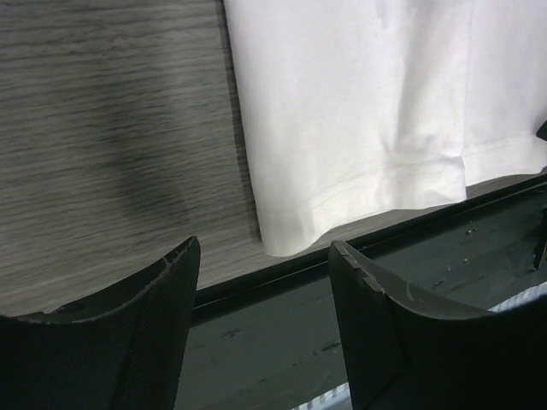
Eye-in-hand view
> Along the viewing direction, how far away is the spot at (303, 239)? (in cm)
16.9 cm.
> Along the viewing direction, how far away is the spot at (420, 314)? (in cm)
6.6 cm.
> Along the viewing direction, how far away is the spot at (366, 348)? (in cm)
9.6 cm.
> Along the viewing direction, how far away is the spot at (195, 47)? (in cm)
13.0 cm.
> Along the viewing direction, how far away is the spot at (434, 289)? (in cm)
25.9 cm.
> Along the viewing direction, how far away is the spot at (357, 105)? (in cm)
16.5 cm.
